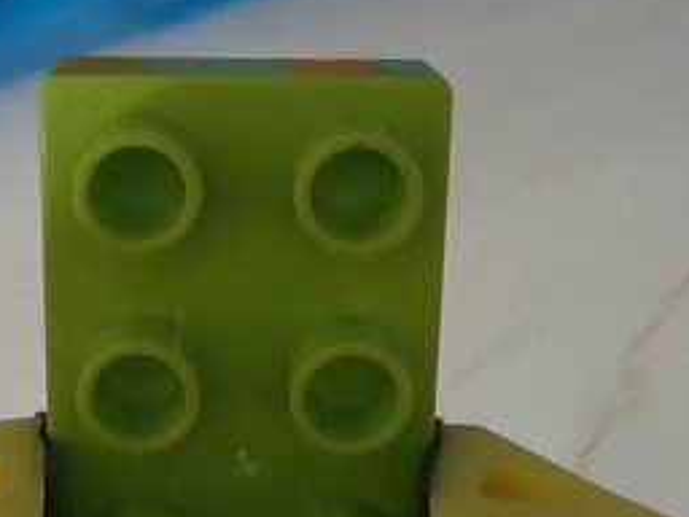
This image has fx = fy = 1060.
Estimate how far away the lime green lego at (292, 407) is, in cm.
8.5
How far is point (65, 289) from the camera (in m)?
0.084
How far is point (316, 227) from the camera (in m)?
0.082
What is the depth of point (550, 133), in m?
0.275
